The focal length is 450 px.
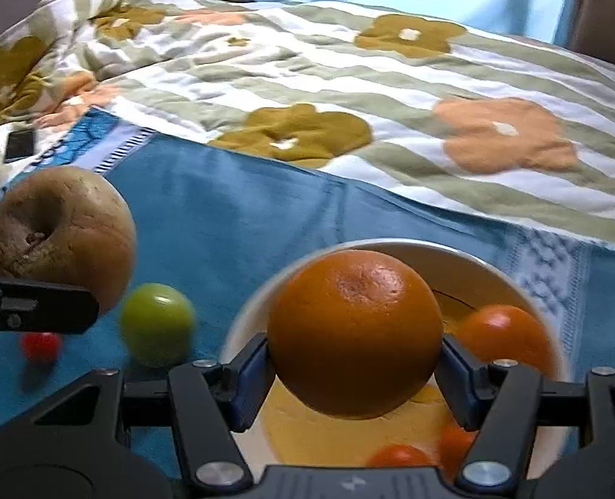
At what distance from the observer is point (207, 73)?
102.9 centimetres

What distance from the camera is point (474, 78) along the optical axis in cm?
92.3

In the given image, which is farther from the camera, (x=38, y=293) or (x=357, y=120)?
(x=357, y=120)

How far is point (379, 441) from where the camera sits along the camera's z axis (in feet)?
0.804

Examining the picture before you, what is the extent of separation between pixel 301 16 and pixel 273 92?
1.466 feet

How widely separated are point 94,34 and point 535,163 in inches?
47.57

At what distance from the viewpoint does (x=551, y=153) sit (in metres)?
0.730

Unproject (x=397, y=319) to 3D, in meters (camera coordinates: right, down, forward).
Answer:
(0.023, 0.018, 0.116)

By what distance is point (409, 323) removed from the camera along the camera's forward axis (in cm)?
11.6

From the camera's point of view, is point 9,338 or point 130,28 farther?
point 130,28

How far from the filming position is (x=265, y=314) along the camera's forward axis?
0.285 metres

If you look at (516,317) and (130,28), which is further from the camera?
(130,28)

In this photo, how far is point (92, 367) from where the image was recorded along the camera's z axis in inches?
11.63

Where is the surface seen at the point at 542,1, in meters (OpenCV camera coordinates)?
(0.773, -0.835, 1.208)

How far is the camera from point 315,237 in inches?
14.50

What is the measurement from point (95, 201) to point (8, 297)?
5.4cm

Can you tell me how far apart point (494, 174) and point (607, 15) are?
841 millimetres

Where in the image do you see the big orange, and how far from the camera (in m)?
(355,336), 0.114 m
